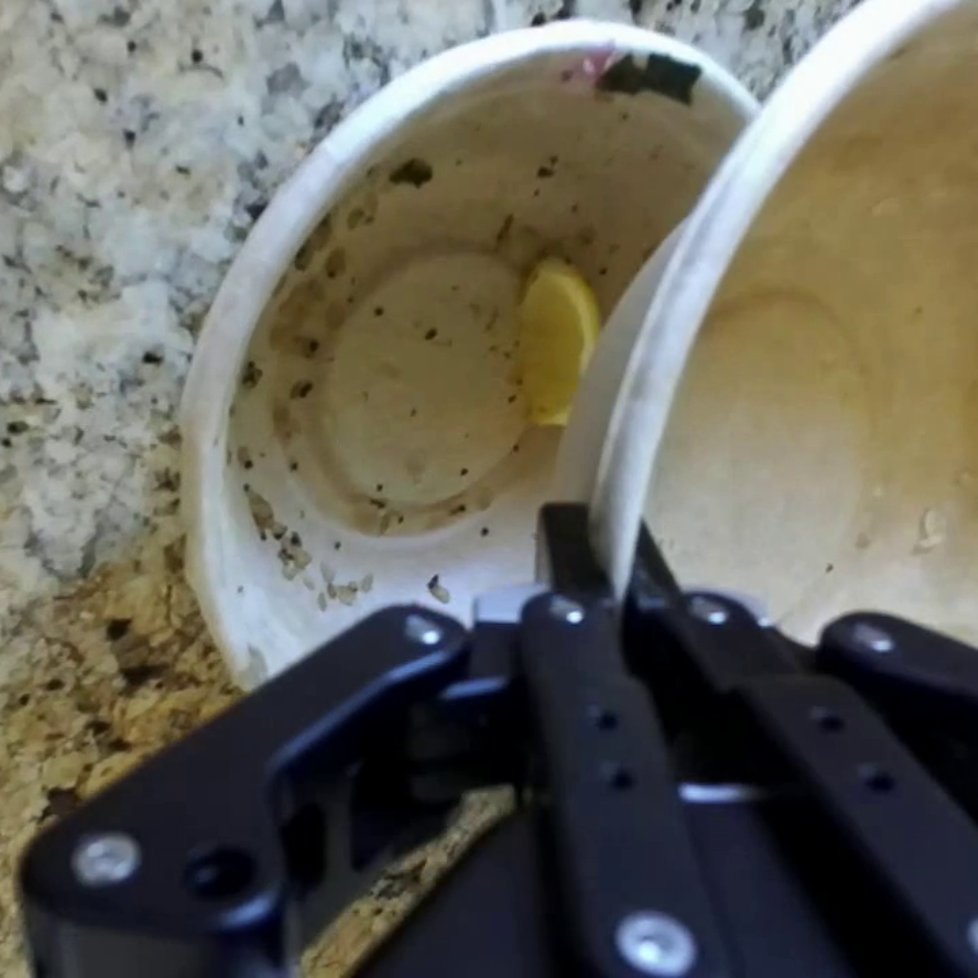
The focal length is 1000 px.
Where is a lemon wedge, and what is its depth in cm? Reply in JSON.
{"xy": [556, 341], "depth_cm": 31.0}
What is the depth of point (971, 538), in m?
0.24
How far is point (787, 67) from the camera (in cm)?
34.1
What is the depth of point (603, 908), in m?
0.07
